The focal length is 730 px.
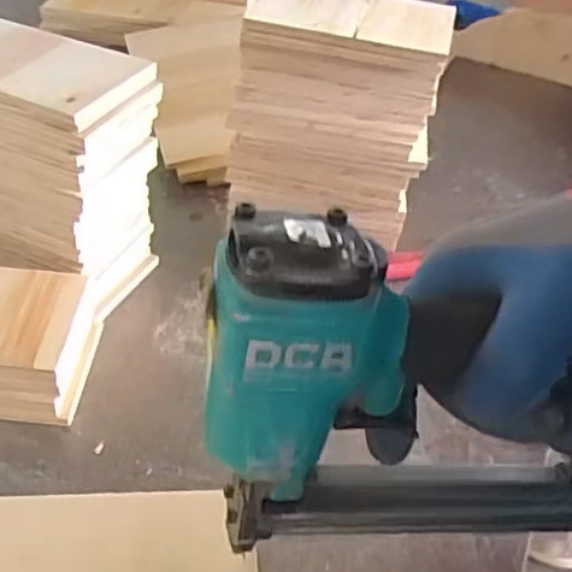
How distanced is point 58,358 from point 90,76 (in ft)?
0.80

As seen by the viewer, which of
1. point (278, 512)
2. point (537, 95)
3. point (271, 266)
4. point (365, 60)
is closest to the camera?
point (271, 266)

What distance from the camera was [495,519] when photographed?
1.169 ft

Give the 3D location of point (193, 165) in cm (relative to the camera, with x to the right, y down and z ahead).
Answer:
(-11.3, -14.6, 87.6)

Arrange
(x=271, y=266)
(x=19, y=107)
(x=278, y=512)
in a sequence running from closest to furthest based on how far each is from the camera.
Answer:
(x=271, y=266) < (x=278, y=512) < (x=19, y=107)

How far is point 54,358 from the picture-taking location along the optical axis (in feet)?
1.95

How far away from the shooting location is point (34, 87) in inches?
23.35

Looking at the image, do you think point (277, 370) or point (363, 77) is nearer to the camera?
point (277, 370)

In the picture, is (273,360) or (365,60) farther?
(365,60)

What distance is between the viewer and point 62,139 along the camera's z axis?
23.13 inches

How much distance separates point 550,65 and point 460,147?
309 millimetres

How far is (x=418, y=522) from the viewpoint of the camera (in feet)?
1.13

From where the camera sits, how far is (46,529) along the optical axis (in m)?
0.36

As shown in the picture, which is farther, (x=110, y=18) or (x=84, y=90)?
(x=110, y=18)

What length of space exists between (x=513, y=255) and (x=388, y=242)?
51.4 centimetres

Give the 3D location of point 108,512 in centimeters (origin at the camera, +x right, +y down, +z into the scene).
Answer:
(-8.9, 11.3, 36.7)

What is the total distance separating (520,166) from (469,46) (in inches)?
12.61

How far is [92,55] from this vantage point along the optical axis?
0.64 metres

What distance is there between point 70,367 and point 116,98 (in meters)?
0.23

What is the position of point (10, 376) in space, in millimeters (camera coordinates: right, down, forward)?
(-227, 75, 591)

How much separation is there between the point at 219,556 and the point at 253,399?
5.00 inches

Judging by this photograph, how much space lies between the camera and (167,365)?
26.73 inches

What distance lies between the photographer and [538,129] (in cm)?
109.5
